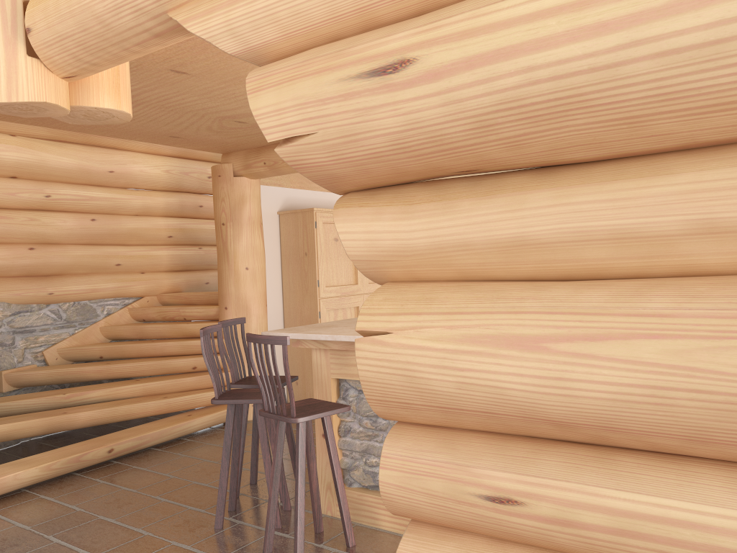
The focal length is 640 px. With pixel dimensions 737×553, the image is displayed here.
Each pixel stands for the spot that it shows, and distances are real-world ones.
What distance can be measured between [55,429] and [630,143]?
5.69 metres

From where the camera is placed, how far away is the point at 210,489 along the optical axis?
4.96m

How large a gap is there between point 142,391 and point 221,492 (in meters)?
2.82

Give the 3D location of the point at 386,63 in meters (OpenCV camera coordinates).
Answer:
(0.05, -0.62, 1.86)

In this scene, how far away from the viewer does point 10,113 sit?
3448 millimetres

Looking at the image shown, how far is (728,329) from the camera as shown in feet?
4.62

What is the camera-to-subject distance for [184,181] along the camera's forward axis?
26.9ft

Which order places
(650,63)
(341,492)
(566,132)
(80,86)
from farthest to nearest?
(341,492), (80,86), (566,132), (650,63)

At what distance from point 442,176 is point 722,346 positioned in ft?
3.21

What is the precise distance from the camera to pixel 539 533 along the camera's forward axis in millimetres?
1704

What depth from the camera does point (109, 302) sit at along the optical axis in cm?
754

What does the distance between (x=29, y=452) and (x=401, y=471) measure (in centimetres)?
561

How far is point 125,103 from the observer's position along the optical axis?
372 cm

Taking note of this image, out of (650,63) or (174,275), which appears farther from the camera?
(174,275)

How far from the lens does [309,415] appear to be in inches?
142

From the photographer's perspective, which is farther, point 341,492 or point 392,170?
point 341,492

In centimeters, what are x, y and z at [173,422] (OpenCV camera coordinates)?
(-196, 147, 643)

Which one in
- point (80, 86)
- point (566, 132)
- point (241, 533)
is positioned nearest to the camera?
point (566, 132)

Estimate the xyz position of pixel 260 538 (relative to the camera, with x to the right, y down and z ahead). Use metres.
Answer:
(-0.68, 1.65, 4.02)

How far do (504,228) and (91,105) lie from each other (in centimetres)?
273

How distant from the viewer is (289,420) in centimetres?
357

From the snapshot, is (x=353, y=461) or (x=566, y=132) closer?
(x=566, y=132)

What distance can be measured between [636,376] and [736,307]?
26 centimetres
